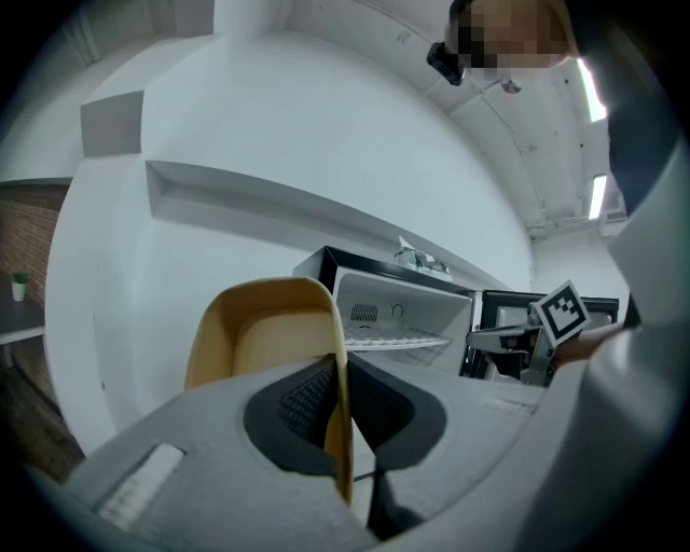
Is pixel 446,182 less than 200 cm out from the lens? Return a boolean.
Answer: true
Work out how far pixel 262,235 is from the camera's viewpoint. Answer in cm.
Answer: Looks like 55.6 cm.
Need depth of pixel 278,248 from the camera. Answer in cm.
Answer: About 57.8 cm.
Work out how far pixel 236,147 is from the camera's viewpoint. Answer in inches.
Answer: About 14.9 in from the camera.
